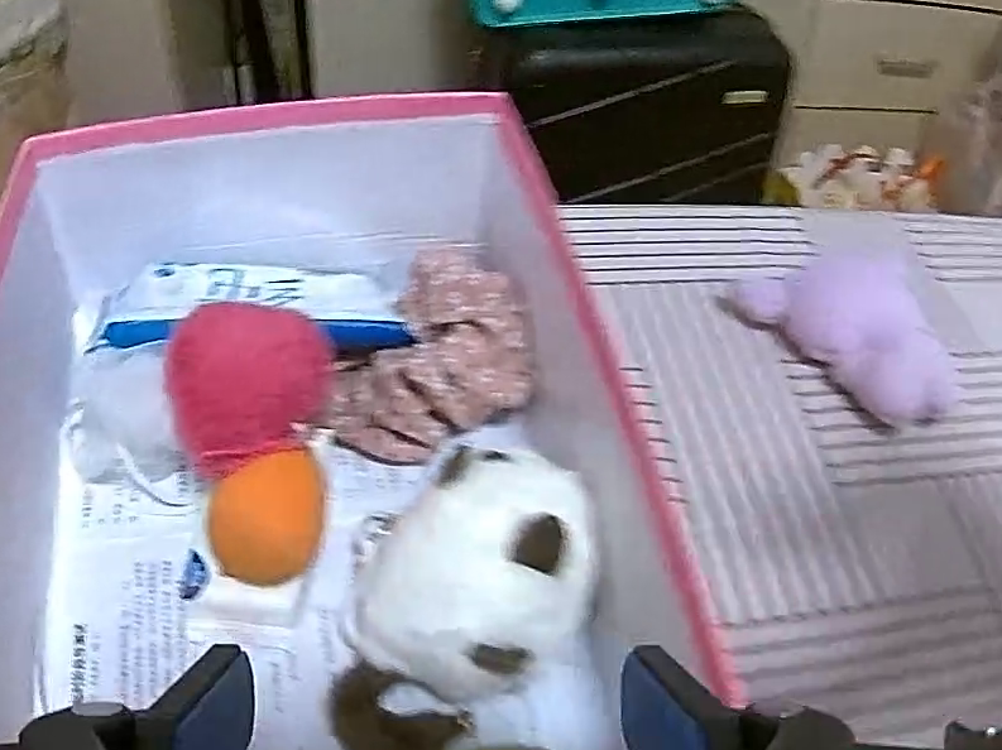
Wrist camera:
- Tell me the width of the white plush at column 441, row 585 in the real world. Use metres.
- The real width of the white plush at column 441, row 585 is roughly 0.067 metres.
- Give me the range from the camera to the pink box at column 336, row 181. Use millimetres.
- The depth of the pink box at column 336, row 181 is 395 millimetres.
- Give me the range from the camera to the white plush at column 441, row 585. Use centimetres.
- The white plush at column 441, row 585 sits 27.9 centimetres from the camera.
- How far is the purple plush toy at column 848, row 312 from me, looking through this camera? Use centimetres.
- The distance between the lens and the purple plush toy at column 848, row 312 is 40.9 centimetres.
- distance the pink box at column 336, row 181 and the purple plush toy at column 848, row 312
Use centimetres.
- The purple plush toy at column 848, row 312 lies at a distance from the pink box at column 336, row 181 of about 24.2 centimetres.
